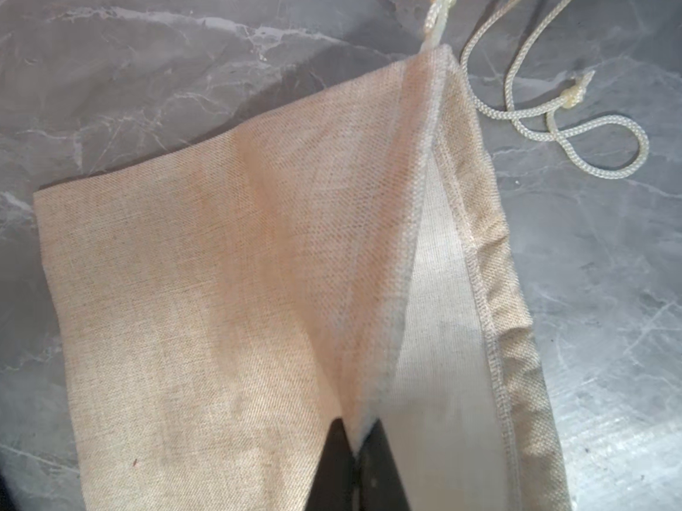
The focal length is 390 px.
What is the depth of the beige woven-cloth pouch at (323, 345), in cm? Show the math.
Physical size ≈ 24.2 cm
Edge pixels: (70, 399), (524, 304)
Size in pixels = sqrt((524 - 70)^2 + (399 - 304)^2) = 464 px
Depth = focal length * physical size / size in pixels = 390 * 24.2 / 464 = 20.3 cm
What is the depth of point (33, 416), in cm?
21.9
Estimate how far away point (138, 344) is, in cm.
20.9
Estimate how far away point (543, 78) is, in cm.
19.1
